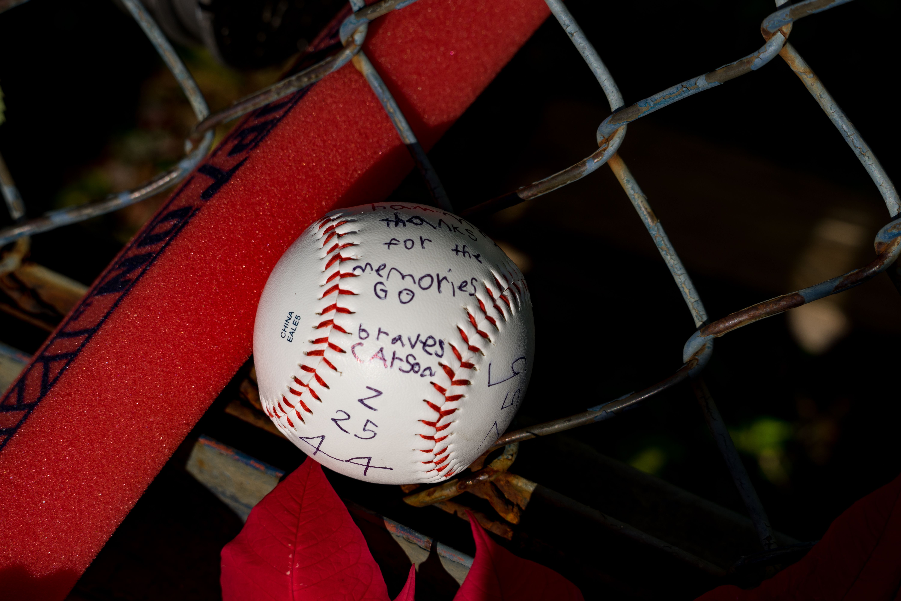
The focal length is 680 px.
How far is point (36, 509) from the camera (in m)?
0.19
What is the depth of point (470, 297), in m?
0.18
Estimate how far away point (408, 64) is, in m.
0.23
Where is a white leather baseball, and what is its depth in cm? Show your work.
Position in the image: (394, 343)
Endpoints: (331, 468), (456, 216)
Apparent span = √((456 - 331)² + (468 - 216)²) = 281 px
Actual span ≈ 7.4 cm
Distance from the camera = focal length × actual span / apparent span = 680 × 7.4 / 281 = 17.9 cm
